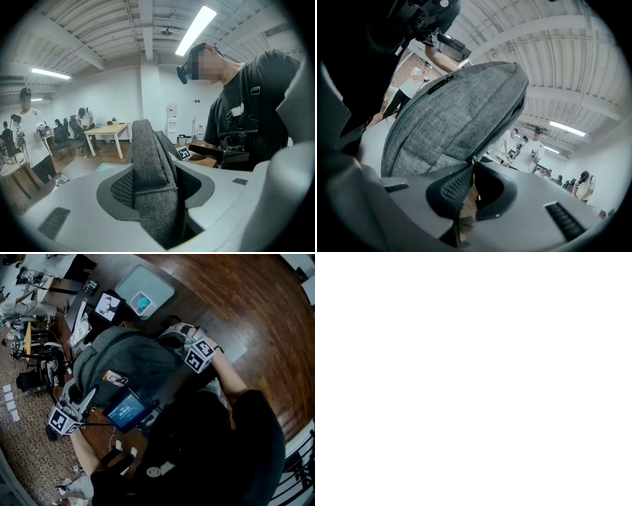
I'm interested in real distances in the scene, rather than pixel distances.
line length point (x=541, y=112) to point (x=524, y=120)	0.9 m
viewer distance to point (x=483, y=61)	1.9 m
point (x=524, y=120) distance to camera	3.1 m
closest between point (x=541, y=112) and point (x=530, y=88)	Point (x=530, y=88)
point (x=436, y=68) vs point (x=523, y=129) closest	Point (x=436, y=68)
